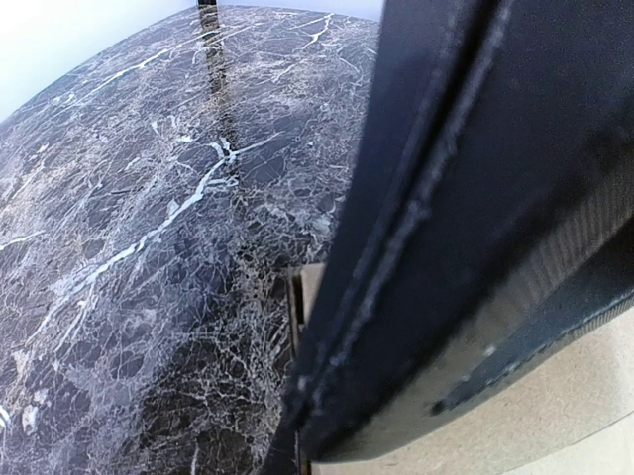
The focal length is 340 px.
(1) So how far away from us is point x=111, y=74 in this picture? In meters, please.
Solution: 0.347
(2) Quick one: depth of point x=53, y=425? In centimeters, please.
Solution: 12.0
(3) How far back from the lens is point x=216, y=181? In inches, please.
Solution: 8.7
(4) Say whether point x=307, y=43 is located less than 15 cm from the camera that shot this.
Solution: No.
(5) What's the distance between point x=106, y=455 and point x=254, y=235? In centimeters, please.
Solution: 14.3
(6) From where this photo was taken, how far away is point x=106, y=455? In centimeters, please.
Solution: 11.5
